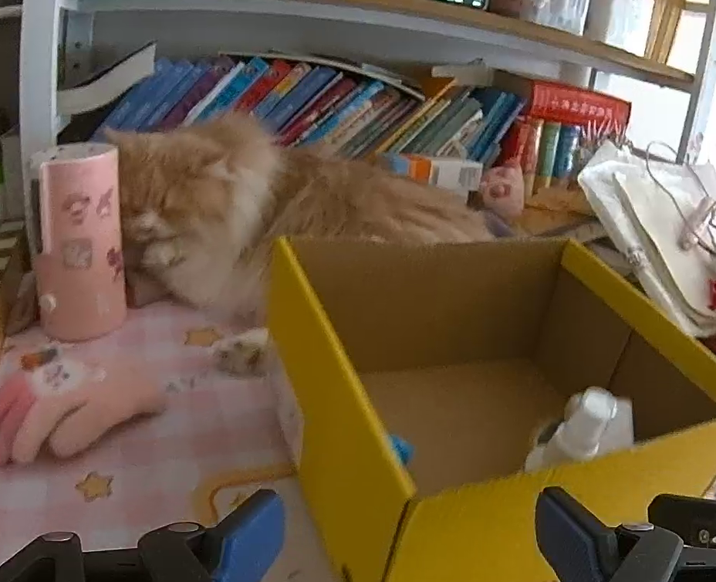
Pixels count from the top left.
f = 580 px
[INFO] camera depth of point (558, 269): 45 centimeters
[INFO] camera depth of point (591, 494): 24 centimeters
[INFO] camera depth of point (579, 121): 87 centimeters
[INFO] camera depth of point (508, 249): 42 centimeters
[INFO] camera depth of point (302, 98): 71 centimeters
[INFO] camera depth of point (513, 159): 80 centimeters
